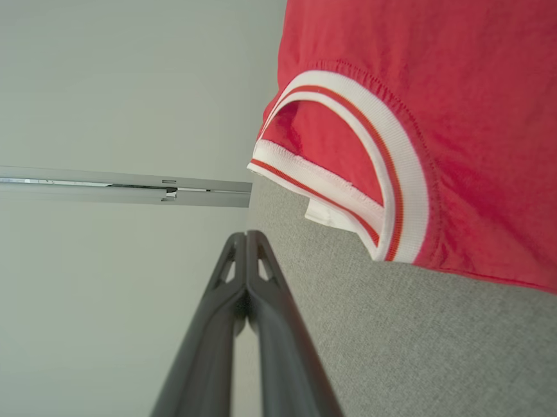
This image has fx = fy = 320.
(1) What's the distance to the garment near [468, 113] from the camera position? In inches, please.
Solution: Somewhere near 5.3 in.
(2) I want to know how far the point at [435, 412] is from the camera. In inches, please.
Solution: Its depth is about 7.0 in.
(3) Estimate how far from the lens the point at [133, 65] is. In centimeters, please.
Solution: It's roughly 63.4 cm from the lens.
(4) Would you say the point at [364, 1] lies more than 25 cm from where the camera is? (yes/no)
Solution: no
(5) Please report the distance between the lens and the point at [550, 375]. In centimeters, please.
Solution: Looks like 13.5 cm.
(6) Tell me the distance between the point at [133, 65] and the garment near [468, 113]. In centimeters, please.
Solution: roughly 68.1 cm
